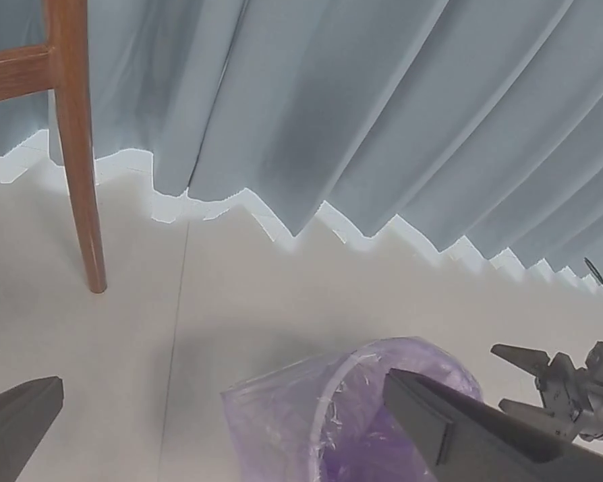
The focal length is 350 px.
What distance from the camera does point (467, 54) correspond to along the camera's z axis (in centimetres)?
46.5

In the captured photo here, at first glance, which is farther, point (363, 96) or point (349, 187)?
point (349, 187)

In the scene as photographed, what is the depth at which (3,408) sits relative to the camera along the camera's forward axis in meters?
0.058

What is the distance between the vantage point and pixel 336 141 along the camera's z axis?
20.30 inches

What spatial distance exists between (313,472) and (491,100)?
530mm

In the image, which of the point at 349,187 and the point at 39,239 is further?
the point at 349,187

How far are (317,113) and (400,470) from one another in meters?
0.488

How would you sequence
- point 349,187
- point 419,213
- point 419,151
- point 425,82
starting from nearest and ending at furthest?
point 425,82 < point 419,151 < point 349,187 < point 419,213

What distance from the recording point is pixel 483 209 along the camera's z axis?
715 millimetres

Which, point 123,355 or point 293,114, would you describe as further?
point 293,114

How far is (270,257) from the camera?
0.647 m

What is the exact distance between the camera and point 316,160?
0.559 m

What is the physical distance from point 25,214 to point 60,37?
45.1 centimetres

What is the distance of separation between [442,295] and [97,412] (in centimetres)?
73.5

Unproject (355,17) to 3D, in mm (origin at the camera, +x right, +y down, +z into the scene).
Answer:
(84, -292, 413)

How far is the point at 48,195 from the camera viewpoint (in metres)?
0.499

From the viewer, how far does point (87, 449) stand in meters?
0.356

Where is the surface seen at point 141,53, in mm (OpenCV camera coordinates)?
(-233, -288, 444)

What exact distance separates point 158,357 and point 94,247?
0.641 feet

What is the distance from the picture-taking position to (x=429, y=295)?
2.599 ft

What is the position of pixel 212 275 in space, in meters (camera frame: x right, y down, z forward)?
(-0.148, 0.060, 0.575)

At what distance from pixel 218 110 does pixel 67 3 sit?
311 millimetres

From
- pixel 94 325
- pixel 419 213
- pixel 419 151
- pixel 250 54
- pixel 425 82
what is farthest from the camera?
pixel 419 213
